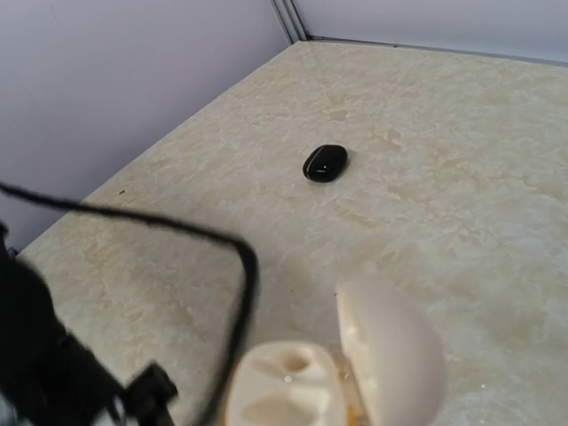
Prompt: The surface at (157, 193) and the surface at (267, 192): distance? Measure in centimeters. Answer in JSON.
Response: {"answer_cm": 21.0}

Prompt: The surface at (458, 408) and the surface at (108, 98): distance? Measure in centimeters. Answer in JSON.
Response: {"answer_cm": 76.0}

Prompt: The surface at (90, 240) and the surface at (492, 89): distance? Measure in centimeters. Answer in JSON.
Response: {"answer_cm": 60.2}

Prompt: Can you tell if the surface at (157, 193) is closer to the camera than the surface at (108, 98)? Answer in JSON.
Response: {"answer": true}

Prompt: Quick one: depth of the surface at (380, 128)? Measure in centimeters. Answer in JSON.
Response: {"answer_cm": 55.2}

